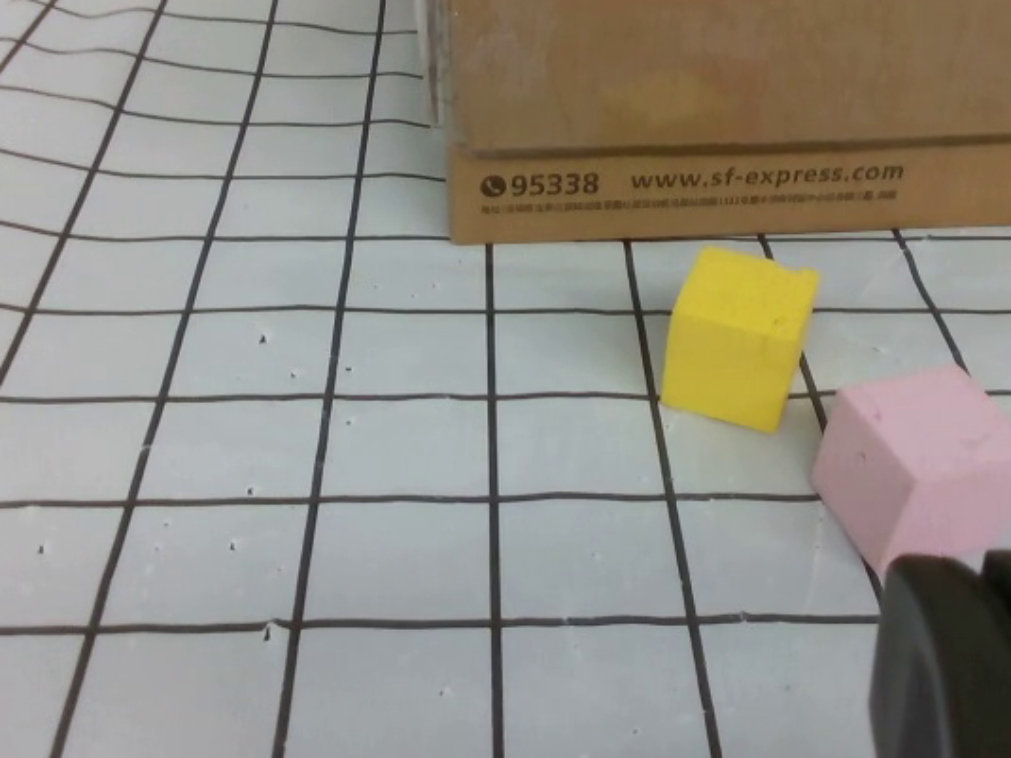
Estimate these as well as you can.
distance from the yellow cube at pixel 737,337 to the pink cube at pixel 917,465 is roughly 5.9 cm
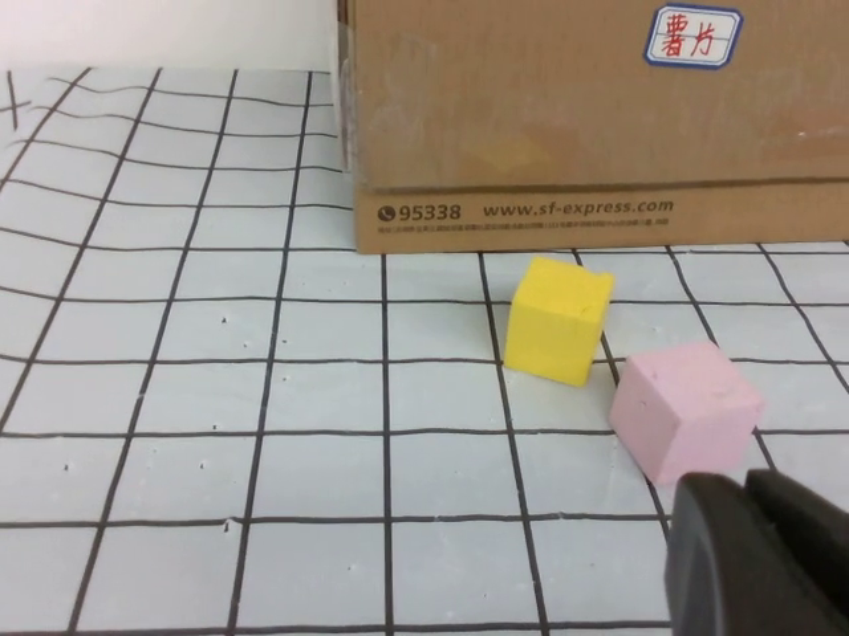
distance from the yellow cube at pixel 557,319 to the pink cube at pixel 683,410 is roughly 5.9 cm
